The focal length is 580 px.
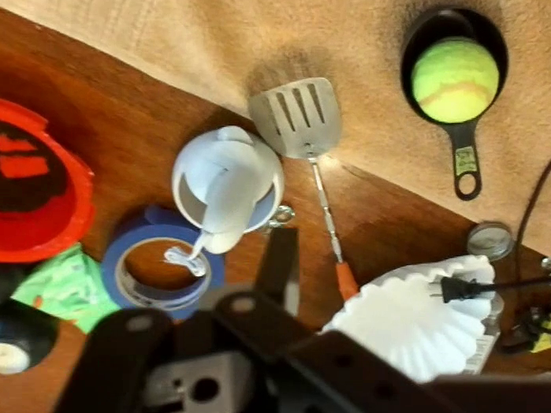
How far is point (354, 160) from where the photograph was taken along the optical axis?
0.494m

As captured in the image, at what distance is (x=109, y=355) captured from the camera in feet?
0.338

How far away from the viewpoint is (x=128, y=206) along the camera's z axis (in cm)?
52.2

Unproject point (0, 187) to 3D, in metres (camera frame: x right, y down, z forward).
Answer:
(-0.221, -0.016, 0.499)

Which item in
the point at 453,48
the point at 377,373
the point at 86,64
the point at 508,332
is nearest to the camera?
the point at 377,373

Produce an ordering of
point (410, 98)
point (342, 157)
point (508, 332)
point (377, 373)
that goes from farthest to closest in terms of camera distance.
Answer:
point (508, 332) > point (342, 157) > point (410, 98) > point (377, 373)

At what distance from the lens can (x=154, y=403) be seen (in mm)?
106

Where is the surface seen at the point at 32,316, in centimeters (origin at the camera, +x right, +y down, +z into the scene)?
(-22.1, 10.1, 56.7)

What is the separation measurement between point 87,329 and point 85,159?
0.182 m

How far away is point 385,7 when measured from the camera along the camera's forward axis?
0.421 meters

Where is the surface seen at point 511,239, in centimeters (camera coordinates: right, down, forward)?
(22.5, 3.2, 53.3)

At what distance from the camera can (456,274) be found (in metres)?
0.544

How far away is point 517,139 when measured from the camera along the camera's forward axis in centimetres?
47.8

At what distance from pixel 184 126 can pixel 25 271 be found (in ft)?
0.644

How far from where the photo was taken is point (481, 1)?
41.6cm

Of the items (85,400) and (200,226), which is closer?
(85,400)

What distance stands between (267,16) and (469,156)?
0.192 meters

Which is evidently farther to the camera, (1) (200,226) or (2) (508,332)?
(2) (508,332)

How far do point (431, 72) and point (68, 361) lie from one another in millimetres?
481

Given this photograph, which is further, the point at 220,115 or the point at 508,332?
the point at 508,332

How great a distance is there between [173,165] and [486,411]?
43.3cm

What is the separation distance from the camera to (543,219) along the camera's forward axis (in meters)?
0.523

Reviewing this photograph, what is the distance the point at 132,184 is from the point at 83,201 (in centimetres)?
4.6
